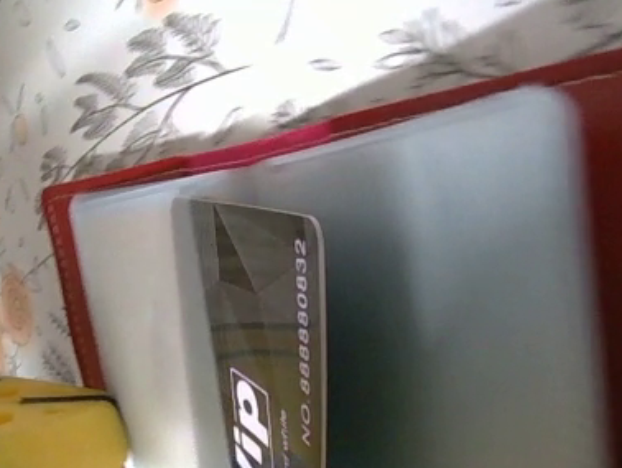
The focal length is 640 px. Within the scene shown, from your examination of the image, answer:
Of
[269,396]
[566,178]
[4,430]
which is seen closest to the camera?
[566,178]

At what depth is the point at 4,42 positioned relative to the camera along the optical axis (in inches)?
8.06

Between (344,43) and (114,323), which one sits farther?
(114,323)

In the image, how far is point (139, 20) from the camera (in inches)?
5.82

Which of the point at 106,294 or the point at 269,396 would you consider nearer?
the point at 269,396

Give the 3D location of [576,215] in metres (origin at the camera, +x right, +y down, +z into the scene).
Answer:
(0.028, -0.002, 0.067)

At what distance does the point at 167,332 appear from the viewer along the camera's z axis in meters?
0.121

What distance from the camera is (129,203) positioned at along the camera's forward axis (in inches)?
5.02

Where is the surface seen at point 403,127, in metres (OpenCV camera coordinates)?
(0.012, -0.013, 0.084)

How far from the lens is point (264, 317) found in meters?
0.090

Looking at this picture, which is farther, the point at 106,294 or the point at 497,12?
the point at 106,294

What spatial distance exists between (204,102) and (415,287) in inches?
2.83

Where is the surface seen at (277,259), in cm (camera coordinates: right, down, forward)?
(-0.5, 0.4, 8.6)

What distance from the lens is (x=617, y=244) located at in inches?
2.82

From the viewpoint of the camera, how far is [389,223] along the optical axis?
84 millimetres

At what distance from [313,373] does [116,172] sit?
0.291 ft

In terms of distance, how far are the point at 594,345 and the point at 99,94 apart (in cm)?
13.6

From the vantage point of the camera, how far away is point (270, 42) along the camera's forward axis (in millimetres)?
118

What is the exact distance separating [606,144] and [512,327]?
0.075 ft

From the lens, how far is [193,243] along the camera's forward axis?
0.106 meters

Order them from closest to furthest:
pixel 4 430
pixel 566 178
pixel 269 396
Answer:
pixel 566 178, pixel 269 396, pixel 4 430

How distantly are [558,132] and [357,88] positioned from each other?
4.1 centimetres

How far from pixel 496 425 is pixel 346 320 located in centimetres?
2.5
